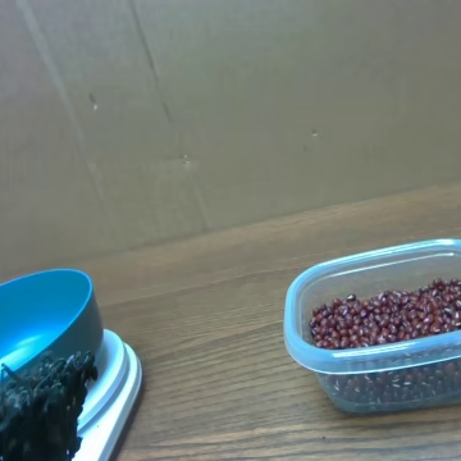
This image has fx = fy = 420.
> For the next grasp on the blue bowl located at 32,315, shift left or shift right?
left
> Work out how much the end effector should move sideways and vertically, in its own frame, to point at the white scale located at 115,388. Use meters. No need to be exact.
left by 0.14 meters, down by 0.19 meters
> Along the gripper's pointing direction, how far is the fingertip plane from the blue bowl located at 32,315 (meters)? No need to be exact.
0.25 meters
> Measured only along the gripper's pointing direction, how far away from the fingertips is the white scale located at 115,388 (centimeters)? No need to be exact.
18 centimeters
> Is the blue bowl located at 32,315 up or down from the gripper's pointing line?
down
